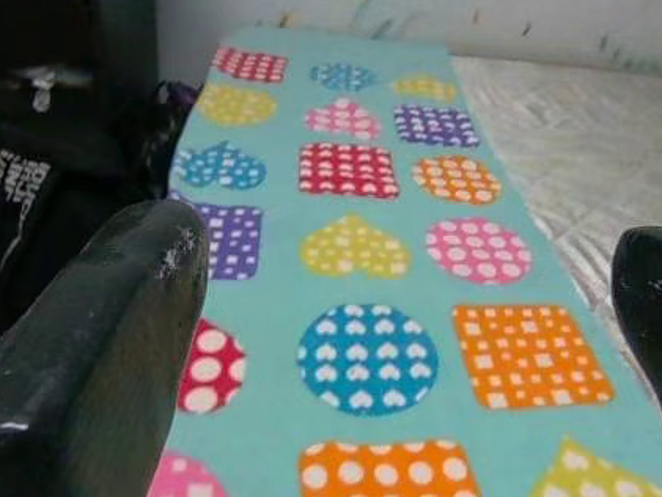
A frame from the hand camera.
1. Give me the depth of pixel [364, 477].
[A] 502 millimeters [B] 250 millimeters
A
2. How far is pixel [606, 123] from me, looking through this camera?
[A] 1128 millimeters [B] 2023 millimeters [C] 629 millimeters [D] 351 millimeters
A
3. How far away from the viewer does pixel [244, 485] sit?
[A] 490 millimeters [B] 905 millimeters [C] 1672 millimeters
A
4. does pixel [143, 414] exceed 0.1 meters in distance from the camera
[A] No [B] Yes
A
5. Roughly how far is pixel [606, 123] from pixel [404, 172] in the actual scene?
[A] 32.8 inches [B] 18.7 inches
B
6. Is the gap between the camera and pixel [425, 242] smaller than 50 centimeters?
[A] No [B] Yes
A
